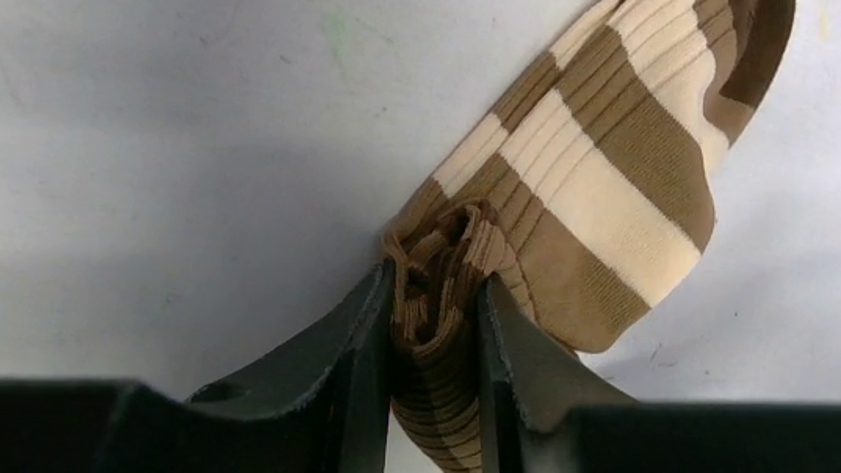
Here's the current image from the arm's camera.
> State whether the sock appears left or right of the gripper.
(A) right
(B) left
(A) right
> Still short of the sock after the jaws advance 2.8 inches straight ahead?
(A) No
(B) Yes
(A) No
